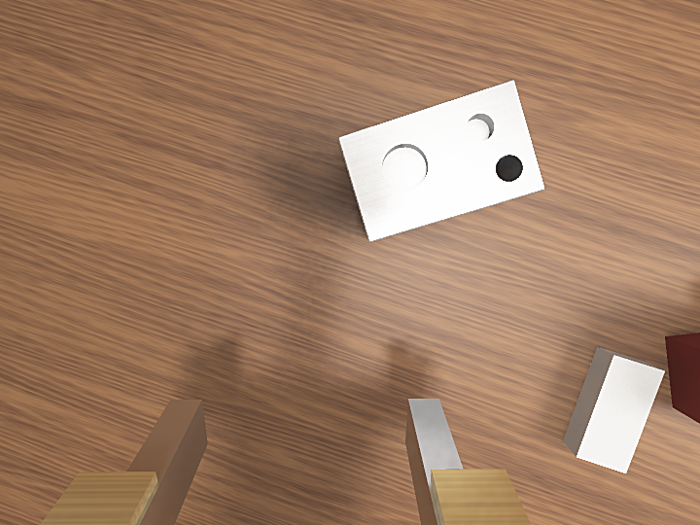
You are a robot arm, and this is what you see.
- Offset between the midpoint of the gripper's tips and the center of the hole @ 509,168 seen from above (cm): 12.8
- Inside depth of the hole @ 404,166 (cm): 0.8
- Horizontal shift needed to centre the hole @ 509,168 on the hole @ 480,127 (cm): 2.1
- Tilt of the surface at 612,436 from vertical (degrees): 90
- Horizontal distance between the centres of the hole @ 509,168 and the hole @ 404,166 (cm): 4.2
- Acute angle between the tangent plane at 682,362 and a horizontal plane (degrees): 90
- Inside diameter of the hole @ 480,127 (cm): 1.1
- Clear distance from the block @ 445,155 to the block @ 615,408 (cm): 9.3
